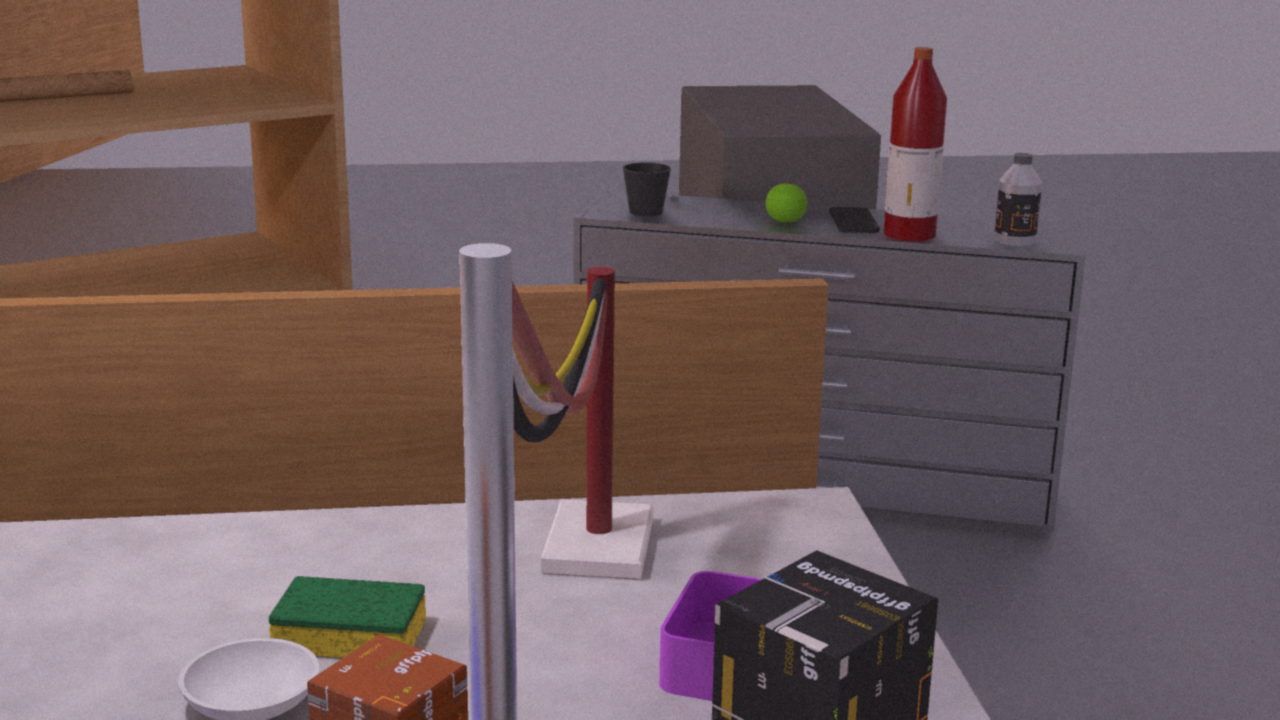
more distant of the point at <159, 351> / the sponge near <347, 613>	The point at <159, 351>.
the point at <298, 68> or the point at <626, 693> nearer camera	The point at <626, 693>.
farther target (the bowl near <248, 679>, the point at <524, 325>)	The bowl near <248, 679>.
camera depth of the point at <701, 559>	1131 mm.
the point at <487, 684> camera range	709 mm.
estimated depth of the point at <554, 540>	1123 mm.
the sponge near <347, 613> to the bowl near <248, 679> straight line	72 mm.
